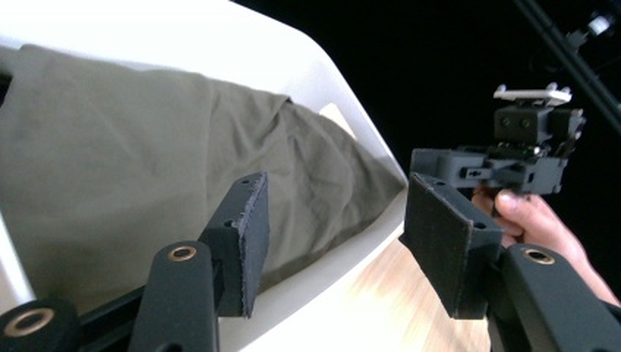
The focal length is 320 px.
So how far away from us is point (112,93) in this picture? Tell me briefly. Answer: The z-distance from the camera to point (112,93) is 0.145 m.
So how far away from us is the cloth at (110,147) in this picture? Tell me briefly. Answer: The z-distance from the camera to the cloth at (110,147) is 0.123 m.
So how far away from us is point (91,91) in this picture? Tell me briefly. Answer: The z-distance from the camera to point (91,91) is 0.132 m.
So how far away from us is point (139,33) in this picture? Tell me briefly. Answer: The z-distance from the camera to point (139,33) is 0.215 m.
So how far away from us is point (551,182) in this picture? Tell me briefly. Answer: The z-distance from the camera to point (551,182) is 0.257 m.
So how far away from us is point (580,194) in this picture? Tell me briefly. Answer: The z-distance from the camera to point (580,194) is 1.024 m.
